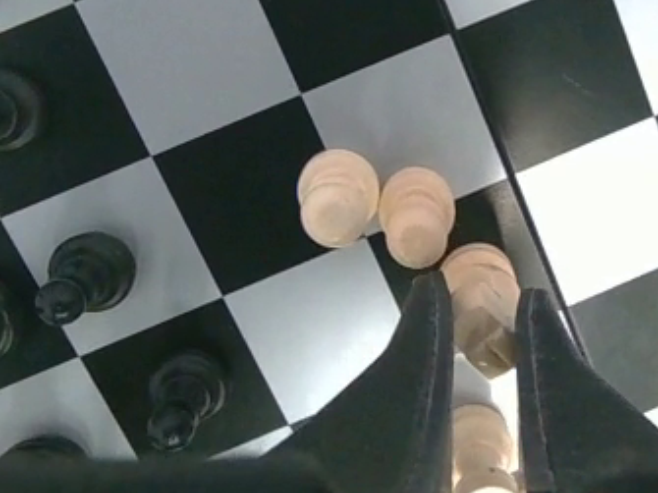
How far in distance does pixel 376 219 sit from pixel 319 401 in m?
0.042

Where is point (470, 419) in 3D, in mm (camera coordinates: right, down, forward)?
(30, 37, 180)

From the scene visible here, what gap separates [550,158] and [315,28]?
5.4cm

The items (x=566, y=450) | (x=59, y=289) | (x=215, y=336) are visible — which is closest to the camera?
(x=566, y=450)

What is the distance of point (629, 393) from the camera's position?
18.2 centimetres

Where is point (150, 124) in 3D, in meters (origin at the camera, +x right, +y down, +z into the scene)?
(-0.033, -0.024, 0.173)

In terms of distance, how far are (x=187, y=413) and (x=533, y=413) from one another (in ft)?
0.313

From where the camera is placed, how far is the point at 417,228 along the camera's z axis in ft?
0.501

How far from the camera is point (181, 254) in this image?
17.9cm

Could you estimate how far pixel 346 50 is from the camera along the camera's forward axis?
0.166 metres

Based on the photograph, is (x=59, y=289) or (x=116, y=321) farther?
(x=116, y=321)

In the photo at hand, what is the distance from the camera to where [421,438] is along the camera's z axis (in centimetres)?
8.2

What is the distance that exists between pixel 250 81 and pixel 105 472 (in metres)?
0.138

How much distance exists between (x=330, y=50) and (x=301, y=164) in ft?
0.077

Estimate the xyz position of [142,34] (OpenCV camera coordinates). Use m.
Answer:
(-0.034, -0.040, 0.168)

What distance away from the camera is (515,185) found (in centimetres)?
17.1

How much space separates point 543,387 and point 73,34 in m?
0.118

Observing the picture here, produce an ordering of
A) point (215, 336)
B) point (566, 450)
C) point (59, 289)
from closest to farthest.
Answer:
point (566, 450) → point (59, 289) → point (215, 336)

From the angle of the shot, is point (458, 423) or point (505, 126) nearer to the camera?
point (458, 423)

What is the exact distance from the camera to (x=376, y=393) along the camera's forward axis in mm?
95

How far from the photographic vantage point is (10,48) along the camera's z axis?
171mm

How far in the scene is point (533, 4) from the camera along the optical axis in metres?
0.161
